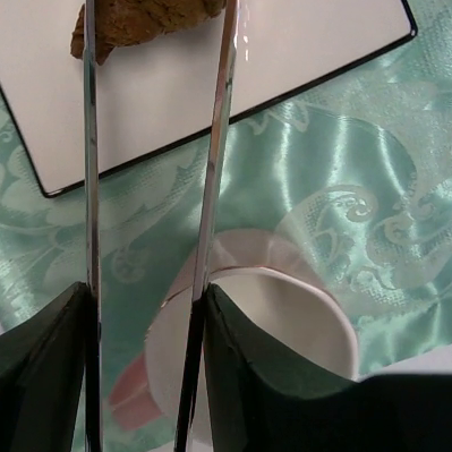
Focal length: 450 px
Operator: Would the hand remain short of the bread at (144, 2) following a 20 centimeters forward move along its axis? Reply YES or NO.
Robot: NO
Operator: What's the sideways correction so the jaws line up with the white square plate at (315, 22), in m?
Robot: 0.082 meters right
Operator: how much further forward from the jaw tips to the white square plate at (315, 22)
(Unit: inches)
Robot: approximately 5.9 inches
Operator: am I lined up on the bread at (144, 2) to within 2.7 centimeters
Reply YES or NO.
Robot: NO
